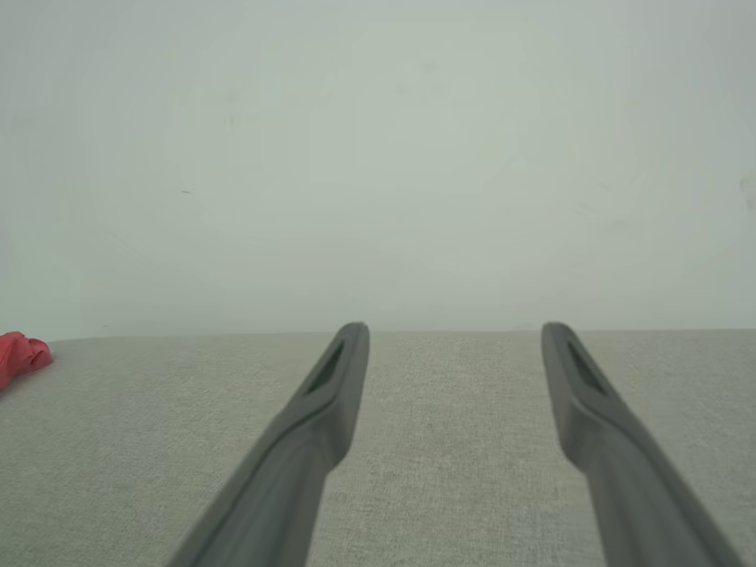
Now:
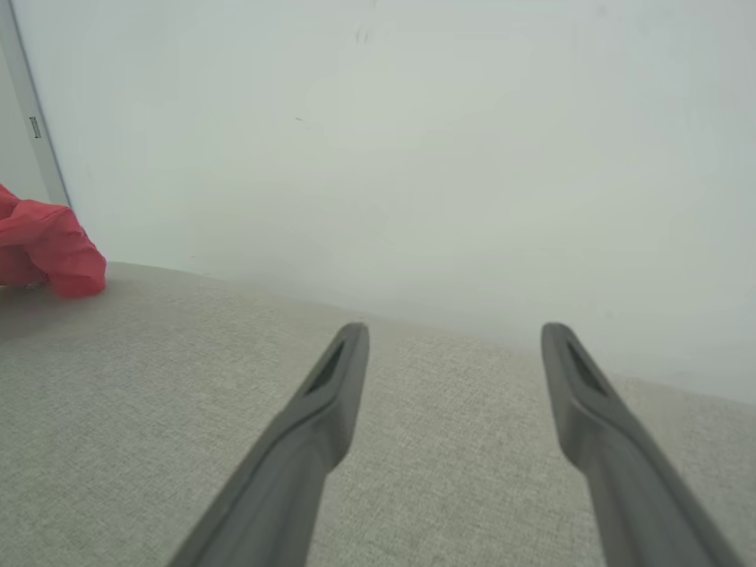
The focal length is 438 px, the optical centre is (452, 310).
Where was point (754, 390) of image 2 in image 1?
[554, 319]
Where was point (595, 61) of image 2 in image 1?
[391, 115]
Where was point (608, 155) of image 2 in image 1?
[417, 178]
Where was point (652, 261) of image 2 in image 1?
[465, 246]
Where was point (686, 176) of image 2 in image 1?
[471, 185]
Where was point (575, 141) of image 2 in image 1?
[392, 171]
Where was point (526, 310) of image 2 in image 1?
[390, 300]
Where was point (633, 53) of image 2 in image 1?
[415, 107]
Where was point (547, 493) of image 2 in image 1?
[391, 390]
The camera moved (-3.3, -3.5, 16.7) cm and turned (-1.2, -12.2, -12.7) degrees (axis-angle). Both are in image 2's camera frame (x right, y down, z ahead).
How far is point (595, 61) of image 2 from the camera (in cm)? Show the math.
Same point in image 1: (391, 115)
Lens distortion: small
With the camera's turn undone = (391, 115) rotated by (1.2, 12.2, 12.7) degrees = (530, 105)
Shift in x = 530 − 595 = -65 px
Pixels from centre = 530 − 452 = 78 px
Depth = (focal length × move right − pixels from centre × move ahead) / shift = (438 × (-3.3) − 78 × 16.7) / (-65) = (-1445.4 − 1302.6) / (-65) = -2748 / (-65) = 42.3 cm
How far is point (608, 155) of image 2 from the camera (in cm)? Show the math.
Same point in image 1: (417, 178)
Lens distortion: small
With the camera's turn undone = (417, 178) rotated by (1.2, 12.2, 12.7) degrees = (542, 172)
Shift in x = 542 − 608 = -66 px
Pixels from centre = 542 − 452 = 90 px
Depth = (focal length × move right − pixels from centre × move ahead) / shift = (438 × (-3.3) − 90 × 16.7) / (-66) = (-1445.4 − 1503) / (-66) = -2948.4 / (-66) = 44.7 cm
